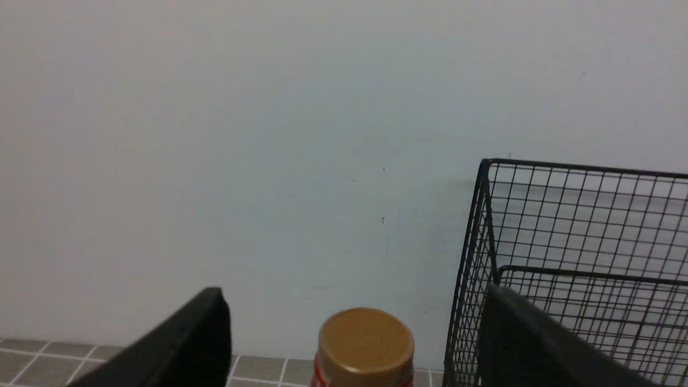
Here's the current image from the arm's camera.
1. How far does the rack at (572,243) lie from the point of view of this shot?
438 millimeters
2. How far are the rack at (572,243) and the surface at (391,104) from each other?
205 millimeters
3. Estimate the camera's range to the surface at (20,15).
380 millimeters
